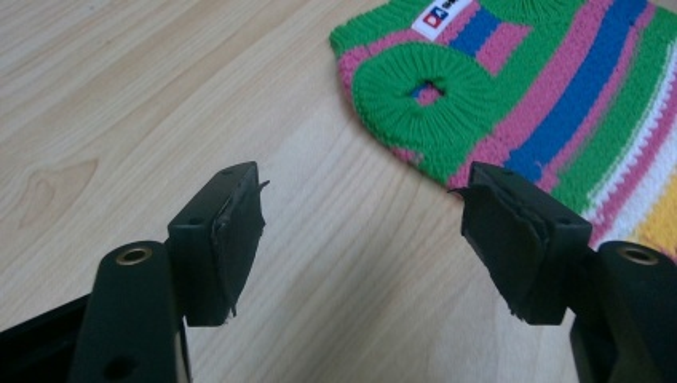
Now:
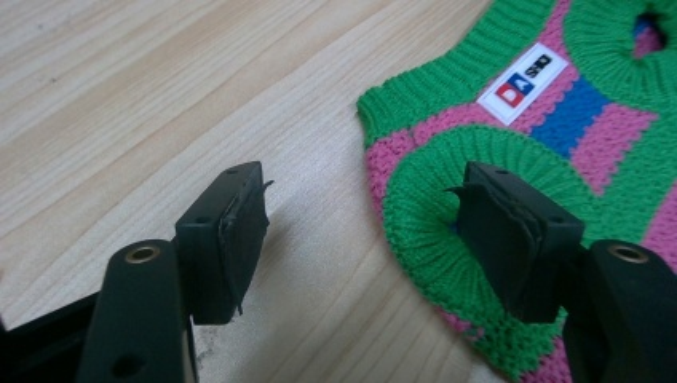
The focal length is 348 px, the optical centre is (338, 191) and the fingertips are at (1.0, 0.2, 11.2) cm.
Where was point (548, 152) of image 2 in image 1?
[461, 55]
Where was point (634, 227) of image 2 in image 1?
[518, 92]
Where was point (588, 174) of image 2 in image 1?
[487, 65]
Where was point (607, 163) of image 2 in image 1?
[500, 58]
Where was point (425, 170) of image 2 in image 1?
[378, 68]
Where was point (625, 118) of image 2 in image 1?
[511, 31]
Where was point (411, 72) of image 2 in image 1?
[365, 14]
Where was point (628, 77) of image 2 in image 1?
[513, 5]
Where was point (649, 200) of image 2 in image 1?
[527, 77]
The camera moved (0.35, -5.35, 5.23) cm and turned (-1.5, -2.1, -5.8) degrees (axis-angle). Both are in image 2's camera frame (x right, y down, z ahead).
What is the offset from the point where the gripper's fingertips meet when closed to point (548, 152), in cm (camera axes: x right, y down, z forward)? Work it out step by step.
Match in image 1: (461, 55)
Lens distortion: small
Without the rotation = (461, 55) rotated by (1.5, 2.1, 5.8) degrees = (491, 56)
Parallax in y = 56 - 152 = -96 px
Pixels from centre = 56 - 191 = -135 px
Depth = (focal length * move down - pixels from centre * move ahead) / parallax = (348 * (-5.35) - (-135) * 5.23) / (-96) = (-1861.8 - (-706.05)) / (-96) = -1155.75 / (-96) = 12.0 cm
Right of the camera = (x - centre x) * depth / focal length = (548 - 338) * 12.0 / 348 = 7.2 cm
Down from the camera = (y - centre y) * depth / focal length = (152 - 191) * 12.0 / 348 = -1.3 cm
Offset = (right, down, depth) - fingertips = (7.2, -1.3, 12.0) - (1.0, 0.2, 11.2) = (6.2, -1.5, 0.8) cm
If I closed now, would that point be between the fingertips? no
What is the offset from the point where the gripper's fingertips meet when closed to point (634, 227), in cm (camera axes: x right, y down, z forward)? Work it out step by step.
Match in image 1: (518, 92)
Lens distortion: small
Without the rotation = (518, 92) rotated by (1.5, 2.1, 5.8) degrees = (546, 100)
Parallax in y = 100 - 227 = -127 px
Pixels from centre = 100 - 191 = -91 px
Depth = (focal length * move down - pixels from centre * move ahead) / parallax = (348 * (-5.35) - (-91) * 5.23) / (-127) = (-1861.8 - (-475.93)) / (-127) = -1385.87 / (-127) = 10.9 cm
Right of the camera = (x - centre x) * depth / focal length = (634 - 338) * 10.9 / 348 = 9.3 cm
Down from the camera = (y - centre y) * depth / focal length = (227 - 191) * 10.9 / 348 = 1.1 cm
Offset = (right, down, depth) - fingertips = (9.3, 1.1, 10.9) - (1.0, 0.2, 11.2) = (8.3, 0.9, -0.3) cm
If I closed now, would that point be between the fingertips? no
